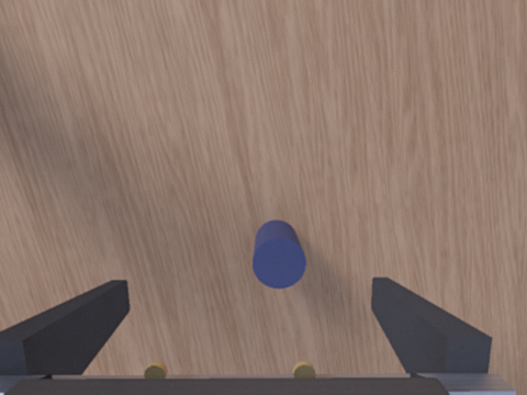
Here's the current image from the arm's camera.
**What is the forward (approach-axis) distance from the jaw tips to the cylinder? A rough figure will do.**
Approx. 24mm.

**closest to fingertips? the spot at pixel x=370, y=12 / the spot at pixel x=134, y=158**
The spot at pixel x=134, y=158.

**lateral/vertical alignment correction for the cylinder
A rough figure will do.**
13mm right and 9mm up.

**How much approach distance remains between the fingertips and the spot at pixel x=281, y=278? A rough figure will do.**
Approx. 24mm.

